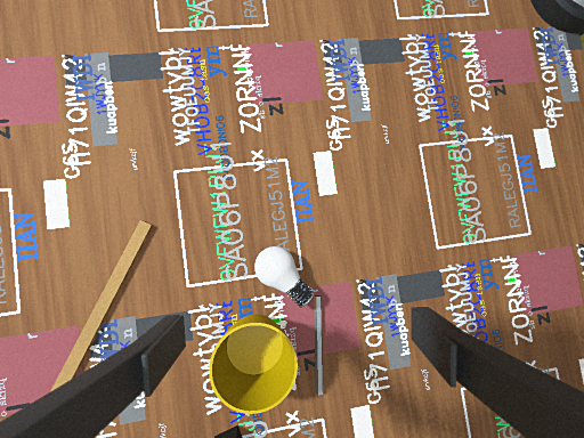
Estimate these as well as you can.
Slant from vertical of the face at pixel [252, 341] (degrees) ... 90
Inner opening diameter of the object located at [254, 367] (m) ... 0.053
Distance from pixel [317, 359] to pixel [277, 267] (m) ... 0.086
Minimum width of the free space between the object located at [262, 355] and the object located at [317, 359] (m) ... 0.025
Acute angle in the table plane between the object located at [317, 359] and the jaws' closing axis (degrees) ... 89
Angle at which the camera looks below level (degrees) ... 82
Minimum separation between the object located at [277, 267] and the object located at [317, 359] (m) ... 0.007
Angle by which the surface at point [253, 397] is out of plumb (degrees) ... 6
